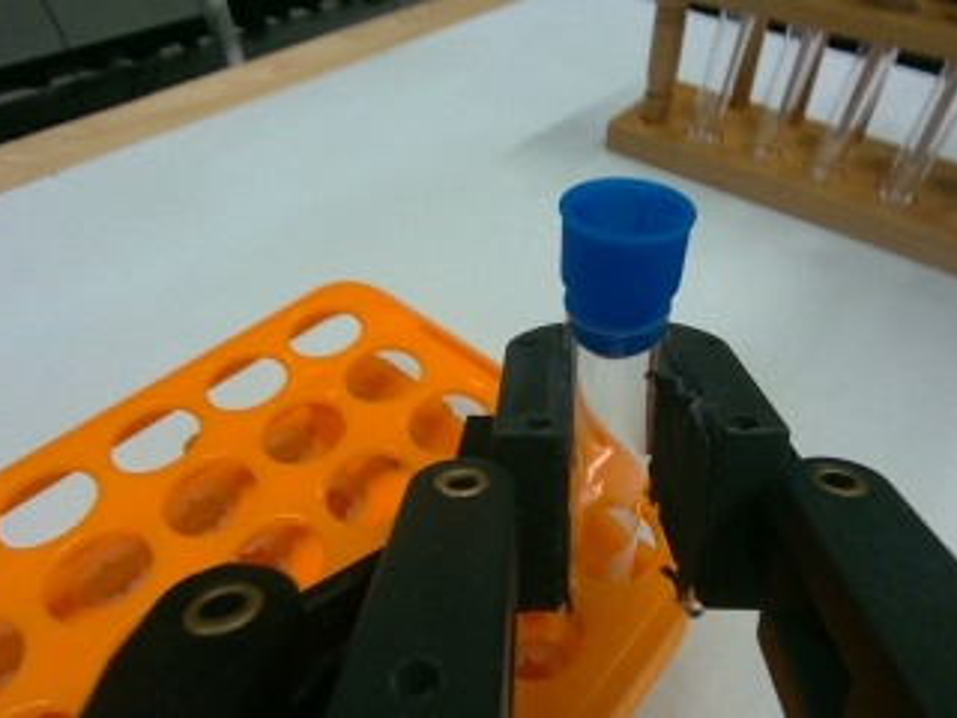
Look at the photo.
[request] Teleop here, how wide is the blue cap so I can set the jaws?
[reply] 1.4 cm
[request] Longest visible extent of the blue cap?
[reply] 2.2 cm
